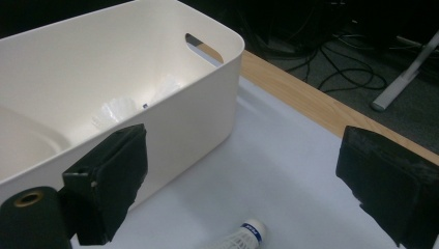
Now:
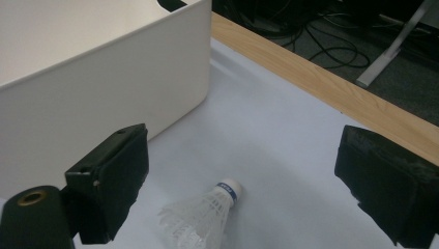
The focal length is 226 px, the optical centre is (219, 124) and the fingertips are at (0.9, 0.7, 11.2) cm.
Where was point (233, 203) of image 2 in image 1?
[258, 245]
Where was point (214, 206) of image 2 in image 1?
out of view
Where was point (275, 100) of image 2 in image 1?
[296, 136]
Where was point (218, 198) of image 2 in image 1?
[245, 241]
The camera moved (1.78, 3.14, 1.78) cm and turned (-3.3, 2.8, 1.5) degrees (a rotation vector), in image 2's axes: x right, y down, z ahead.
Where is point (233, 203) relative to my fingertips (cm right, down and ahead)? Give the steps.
Same point in image 1: (258, 245)
Lens distortion: small
Corrected for the turn = (258, 245) rotated by (3.3, -2.8, -1.5) degrees = (249, 227)
Parallax in y = 227 - 203 = 24 px
Pixels from centre = 227 - 124 = 103 px
Depth = (focal length * move down - pixels from centre * move ahead) / parallax = (226 * 3.14 - 103 * 1.78) / 24 = (709.64 - 183.34) / 24 = 526.3 / 24 = 21.9 cm
Right of the camera = (x - centre x) * depth / focal length = (233 - 219) * 21.9 / 226 = 1.4 cm
Down from the camera = (y - centre y) * depth / focal length = (203 - 124) * 21.9 / 226 = 7.7 cm
Offset = (right, down, depth) - fingertips = (1.4, 7.7, 21.9) - (0.9, 0.7, 11.2) = (0.5, 7.0, 10.7) cm
Would the fingertips close on that exact spot? no
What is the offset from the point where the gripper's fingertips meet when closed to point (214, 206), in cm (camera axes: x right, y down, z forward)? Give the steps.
Same point in image 1: out of view, so can't triangulate
Estimated depth: about 20.5 cm
Right of the camera = (x - centre x) * depth / focal length = (214 - 219) * 20.5 / 226 = -0.5 cm
Down from the camera = (y - centre y) * depth / focal length = (206 - 124) * 20.5 / 226 = 7.4 cm
Offset = (right, down, depth) - fingertips = (-0.5, 7.4, 20.5) - (0.9, 0.7, 11.2) = (-1.4, 6.7, 9.3) cm
Would the fingertips close on that exact spot? no
